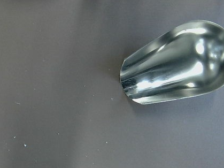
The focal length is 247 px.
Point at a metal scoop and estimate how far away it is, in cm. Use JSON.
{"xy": [180, 62], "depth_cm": 32.3}
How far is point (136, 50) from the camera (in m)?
0.361
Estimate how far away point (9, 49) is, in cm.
37.3
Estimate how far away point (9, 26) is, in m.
0.376
